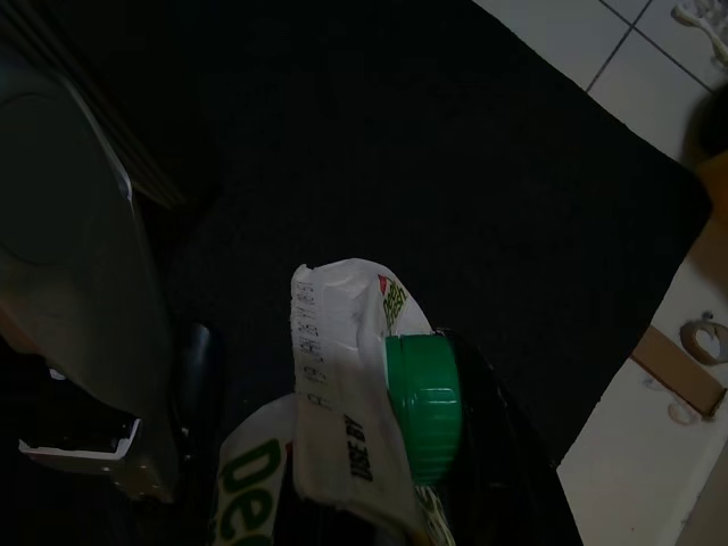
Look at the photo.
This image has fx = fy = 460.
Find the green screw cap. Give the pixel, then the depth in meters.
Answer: (x=421, y=404), 0.068 m
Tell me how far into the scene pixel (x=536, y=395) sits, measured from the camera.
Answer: 0.541 m.
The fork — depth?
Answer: Not in view.
